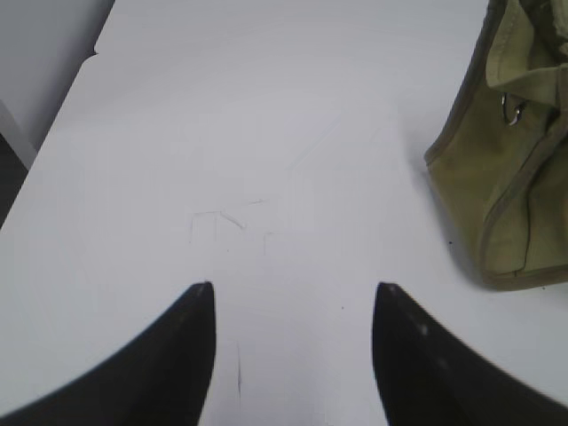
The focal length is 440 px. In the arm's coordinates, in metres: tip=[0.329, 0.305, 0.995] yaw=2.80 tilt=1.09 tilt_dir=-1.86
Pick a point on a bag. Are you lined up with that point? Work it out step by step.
Bag: at (506, 169)
Going straight down, the gripper lands: below the image
Error right in the image ~ 0.147 m
Error up in the image ~ 0.178 m
Image right, in the arm's axes = (cos(yaw), sin(yaw)) = (cos(2.80), sin(2.80)) = (-0.942, 0.335)
Image up, in the arm's axes = (-sin(yaw), cos(yaw)) = (-0.335, -0.942)
Move = error right * image right + error up * image up = 0.147 * (-0.942, 0.335) + 0.178 * (-0.335, -0.942) = (-0.198, -0.118) m
Goal = tip + move = (0.329, 0.305) + (-0.198, -0.118) = (0.131, 0.187) m
Distance to move = sqrt((-0.198)**2 + (-0.118)**2) = 0.230 m
Lined up (within 0.02 m)? 0.230 >= 0.02, so no
